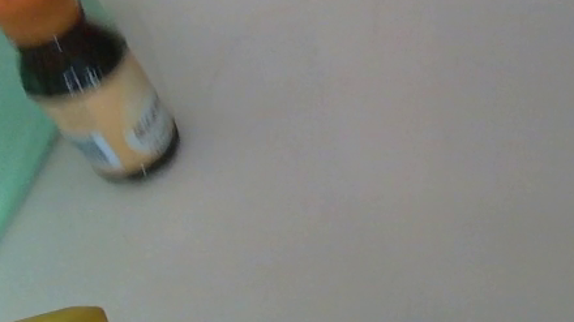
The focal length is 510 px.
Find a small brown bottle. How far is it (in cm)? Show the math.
Position in the image: (82, 74)
Edges: (39, 105), (118, 35)
Size in the image = √((118 - 39)² + (105 - 35)²) = 106 px
True size ≈ 4.1 cm
Depth = focal length · true size / size in the image = 510 · 4.1 / 106 = 19.7 cm
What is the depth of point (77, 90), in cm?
20.0
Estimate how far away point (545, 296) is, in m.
0.190
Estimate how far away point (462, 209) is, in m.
0.217
